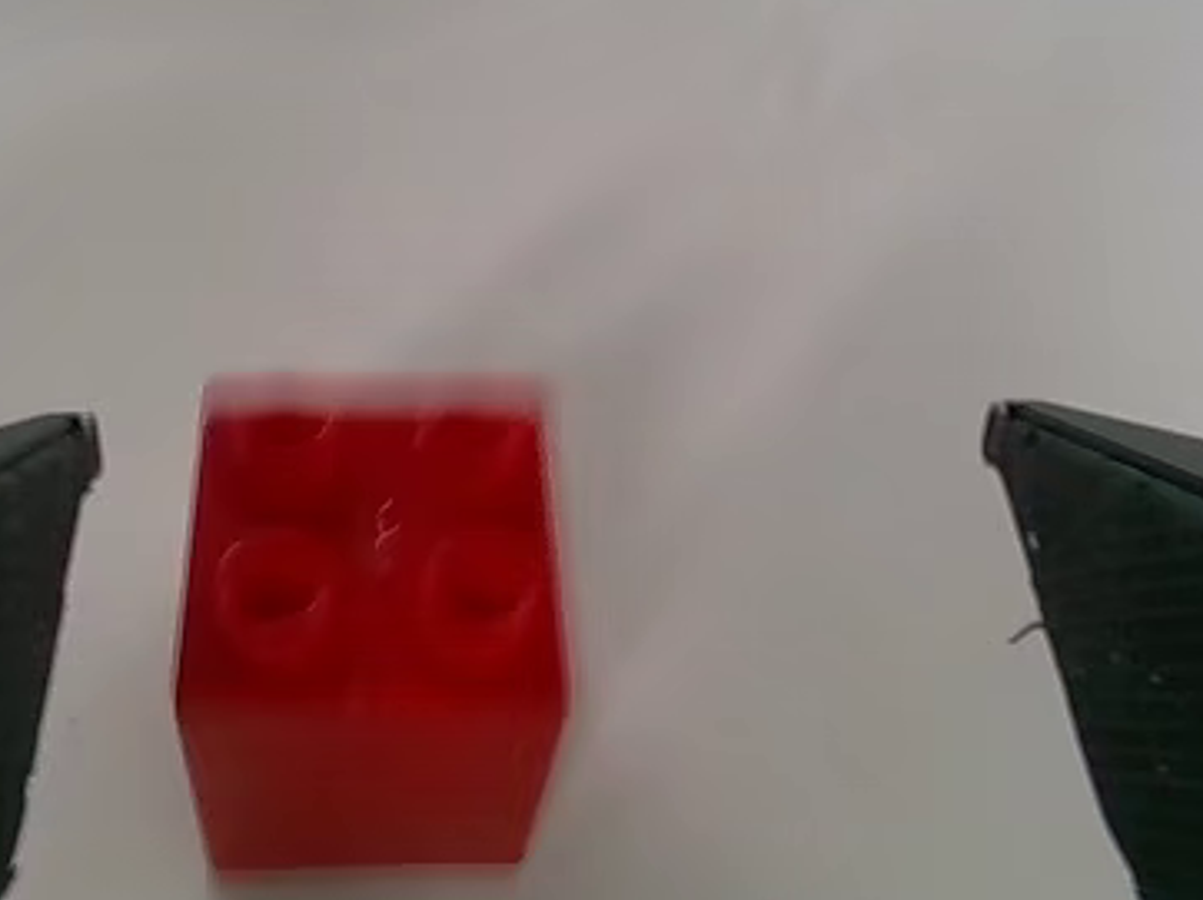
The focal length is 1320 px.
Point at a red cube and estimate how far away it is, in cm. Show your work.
Location: (373, 616)
Endpoints: (186, 629), (564, 619)
Apparent size = sqrt((564 - 186)^2 + (629 - 619)^2) = 378 px
Real size: about 3.1 cm
Distance = focal length * real size / apparent size = 1320 * 3.1 / 378 = 10.8 cm
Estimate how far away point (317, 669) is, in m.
0.103
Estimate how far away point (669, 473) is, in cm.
15.9
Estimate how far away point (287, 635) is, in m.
0.104
